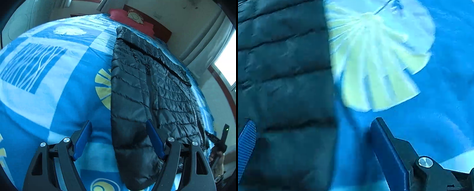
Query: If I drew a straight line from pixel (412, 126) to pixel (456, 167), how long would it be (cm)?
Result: 4.2 cm
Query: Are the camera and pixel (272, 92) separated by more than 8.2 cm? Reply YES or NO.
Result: YES
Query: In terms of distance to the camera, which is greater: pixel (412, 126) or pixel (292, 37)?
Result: pixel (292, 37)
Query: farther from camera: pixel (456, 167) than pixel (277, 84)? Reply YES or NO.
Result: NO
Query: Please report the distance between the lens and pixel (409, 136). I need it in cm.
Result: 12.6 cm
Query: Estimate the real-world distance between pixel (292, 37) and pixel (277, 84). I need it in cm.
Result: 4.6 cm
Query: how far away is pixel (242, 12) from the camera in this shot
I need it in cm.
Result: 17.7 cm
